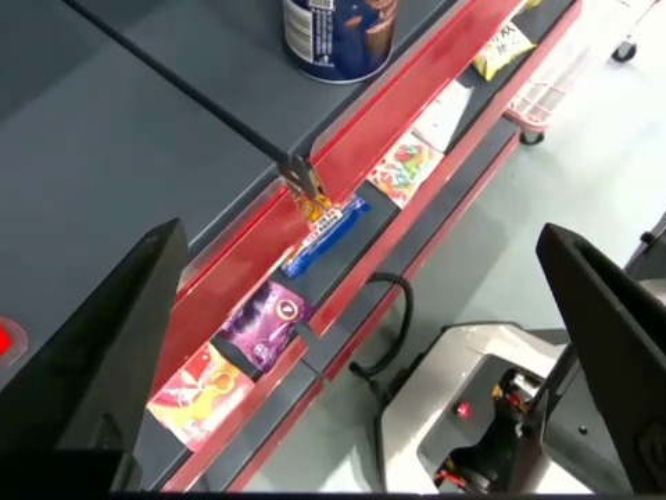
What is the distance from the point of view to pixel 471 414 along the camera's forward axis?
90.3cm

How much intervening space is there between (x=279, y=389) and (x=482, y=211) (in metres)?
0.729

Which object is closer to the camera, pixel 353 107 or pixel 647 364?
pixel 647 364

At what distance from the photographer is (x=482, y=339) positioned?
0.954 m

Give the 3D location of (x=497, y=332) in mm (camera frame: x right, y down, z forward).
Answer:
(348, 176, 964)

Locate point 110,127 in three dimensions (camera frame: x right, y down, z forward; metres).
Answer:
(-0.123, -0.068, 0.253)

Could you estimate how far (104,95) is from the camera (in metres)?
0.261

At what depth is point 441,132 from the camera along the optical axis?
2.467ft

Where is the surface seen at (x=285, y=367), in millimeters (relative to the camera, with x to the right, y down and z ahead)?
(-65, 161, 623)

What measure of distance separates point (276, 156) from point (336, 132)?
37mm

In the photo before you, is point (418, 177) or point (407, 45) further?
point (418, 177)

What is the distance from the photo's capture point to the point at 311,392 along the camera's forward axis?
0.990m

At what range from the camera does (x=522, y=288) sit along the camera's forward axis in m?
1.208

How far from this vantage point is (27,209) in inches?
9.15

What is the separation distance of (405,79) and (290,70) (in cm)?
7.2

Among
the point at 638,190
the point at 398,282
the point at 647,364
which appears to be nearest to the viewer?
the point at 647,364

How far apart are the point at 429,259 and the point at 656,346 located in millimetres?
1135

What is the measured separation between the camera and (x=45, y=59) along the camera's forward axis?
0.888 ft

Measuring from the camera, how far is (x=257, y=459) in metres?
0.938

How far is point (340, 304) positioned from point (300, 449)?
52.1 cm

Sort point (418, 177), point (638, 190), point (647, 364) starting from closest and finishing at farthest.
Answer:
point (647, 364)
point (418, 177)
point (638, 190)

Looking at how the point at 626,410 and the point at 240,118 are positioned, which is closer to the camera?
the point at 626,410

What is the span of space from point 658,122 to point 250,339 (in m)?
1.481
